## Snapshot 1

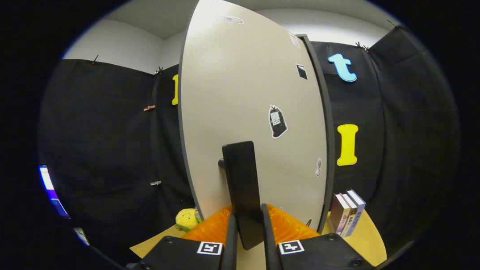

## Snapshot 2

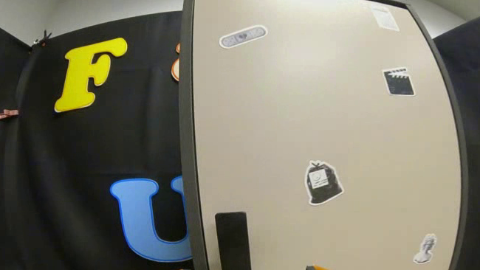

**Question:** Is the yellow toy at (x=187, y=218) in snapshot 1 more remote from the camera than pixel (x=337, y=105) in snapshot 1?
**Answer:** no

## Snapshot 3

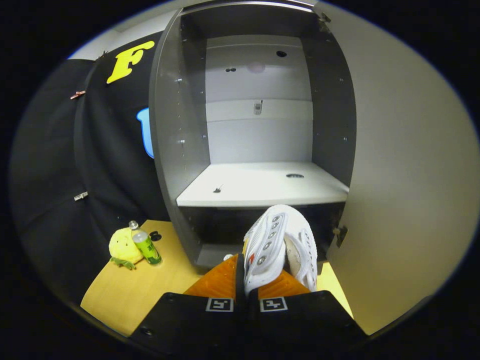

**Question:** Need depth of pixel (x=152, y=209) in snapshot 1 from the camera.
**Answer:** approx. 0.832 m

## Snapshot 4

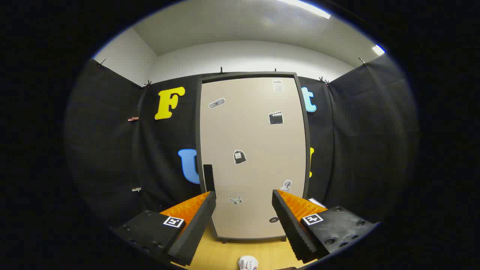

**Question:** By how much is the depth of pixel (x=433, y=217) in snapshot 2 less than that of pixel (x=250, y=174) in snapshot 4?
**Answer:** 0.159 m

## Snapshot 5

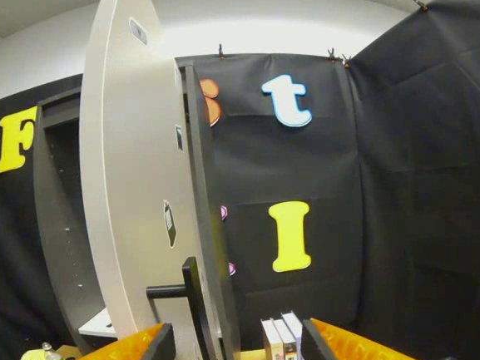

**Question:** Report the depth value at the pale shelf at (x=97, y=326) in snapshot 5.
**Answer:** approx. 0.488 m

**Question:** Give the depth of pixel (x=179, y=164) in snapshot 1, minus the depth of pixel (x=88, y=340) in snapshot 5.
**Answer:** 0.512 m

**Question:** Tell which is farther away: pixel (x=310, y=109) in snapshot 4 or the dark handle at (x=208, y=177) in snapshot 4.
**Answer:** pixel (x=310, y=109) in snapshot 4

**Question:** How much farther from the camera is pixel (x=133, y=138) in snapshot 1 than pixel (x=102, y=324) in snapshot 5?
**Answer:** 0.340 m

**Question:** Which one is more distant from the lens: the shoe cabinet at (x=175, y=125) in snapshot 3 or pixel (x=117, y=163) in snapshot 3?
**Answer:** pixel (x=117, y=163) in snapshot 3

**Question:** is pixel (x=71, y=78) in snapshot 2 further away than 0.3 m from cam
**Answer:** yes

